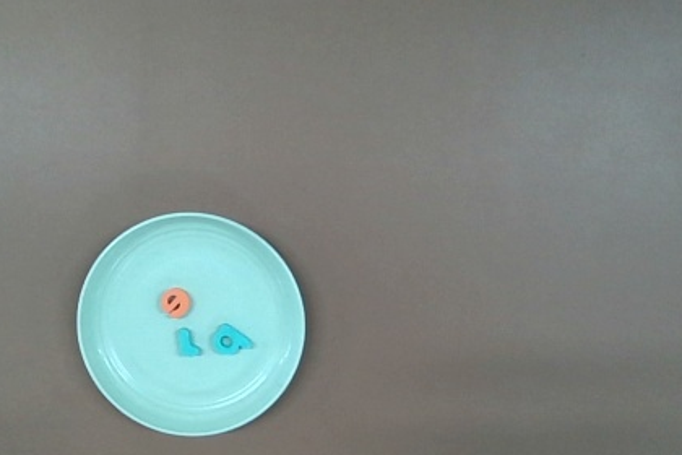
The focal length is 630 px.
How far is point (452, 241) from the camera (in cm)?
55.3
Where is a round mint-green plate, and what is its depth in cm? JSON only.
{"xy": [185, 376], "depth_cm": 57.2}
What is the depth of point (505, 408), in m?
0.58
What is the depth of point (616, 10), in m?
0.52
